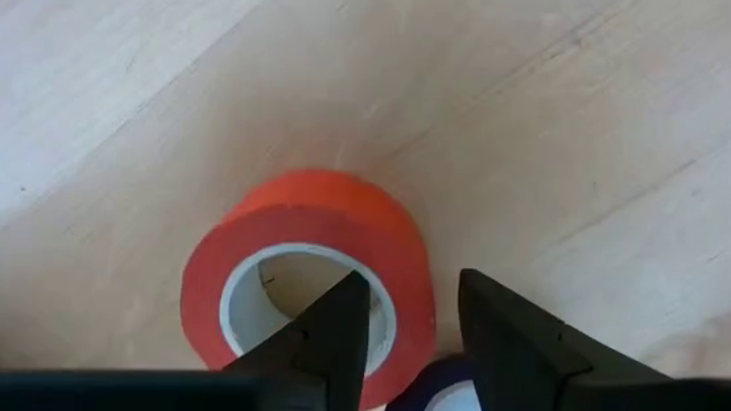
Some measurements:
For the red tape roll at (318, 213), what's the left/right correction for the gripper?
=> Roughly 22mm to the left.
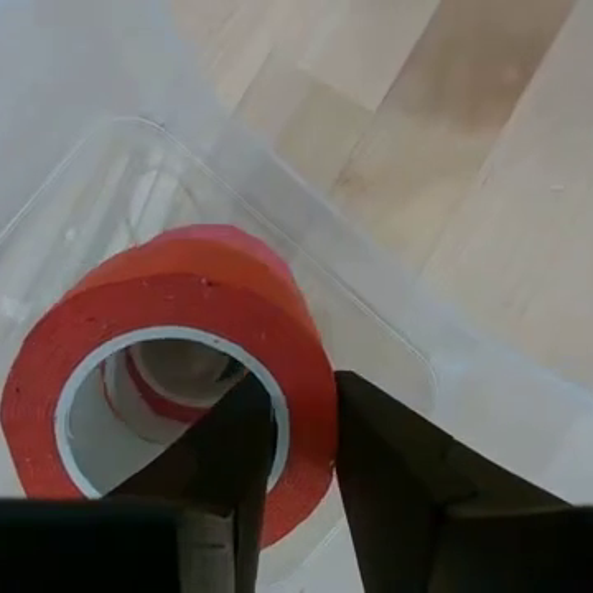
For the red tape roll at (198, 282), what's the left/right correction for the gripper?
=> Roughly 18mm to the left.
